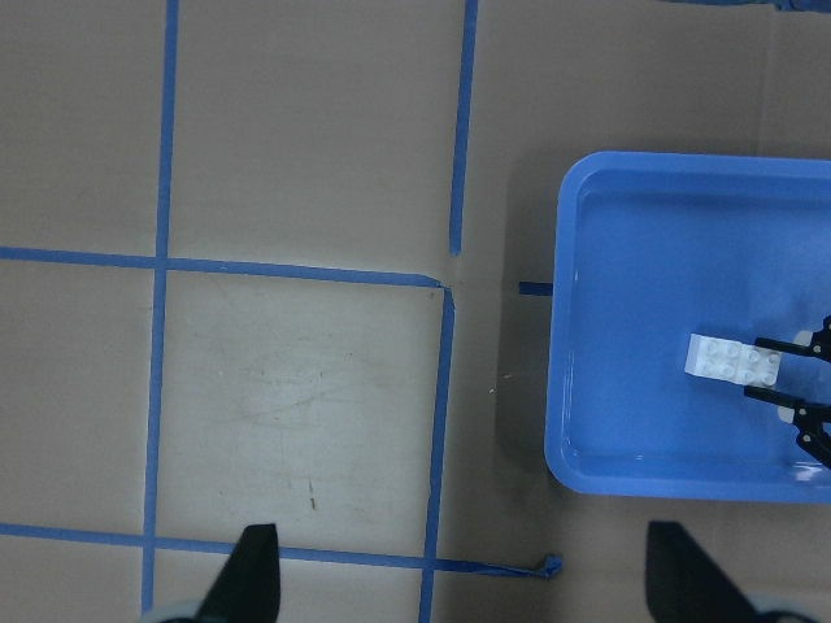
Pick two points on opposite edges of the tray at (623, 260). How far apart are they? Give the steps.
True size ≈ 26.4 cm
Edge pixels: (686, 498), (699, 155)
Size in the image = sqrt((699 - 686)^2 + (498 - 155)^2) = 343 px
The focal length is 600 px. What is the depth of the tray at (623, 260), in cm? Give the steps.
Distance from the camera = focal length * true size / size in the image = 600 * 26.4 / 343 = 46.2 cm
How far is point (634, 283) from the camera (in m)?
0.489
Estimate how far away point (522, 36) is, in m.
0.481
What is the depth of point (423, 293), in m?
0.496
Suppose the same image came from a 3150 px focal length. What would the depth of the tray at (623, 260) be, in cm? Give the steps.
Distance from the camera = focal length * true size / size in the image = 3150 * 26.4 / 343 = 242.4 cm
